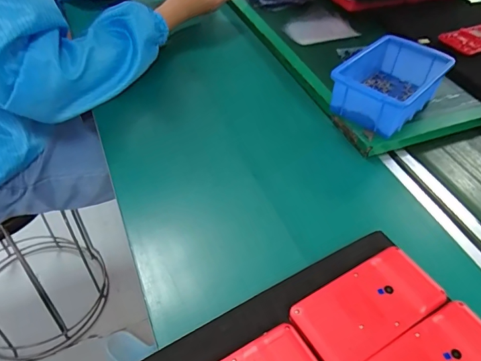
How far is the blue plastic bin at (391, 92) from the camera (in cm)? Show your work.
Edges: (335, 67), (423, 109)
True span: about 12.2 cm
Span in the image = sqrt((423 - 335)^2 + (109 - 67)^2) = 98 px
Focal length: about 400 px
Distance = focal length * true span / span in the image = 400 * 12.2 / 98 = 49.8 cm
